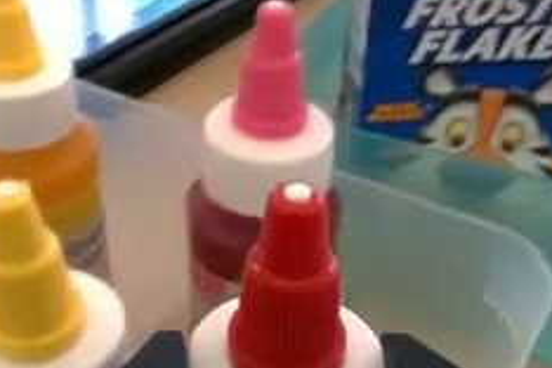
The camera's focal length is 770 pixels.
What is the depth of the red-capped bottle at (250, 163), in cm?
15.6
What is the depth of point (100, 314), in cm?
11.2
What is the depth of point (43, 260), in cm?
10.3
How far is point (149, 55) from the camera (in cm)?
35.0
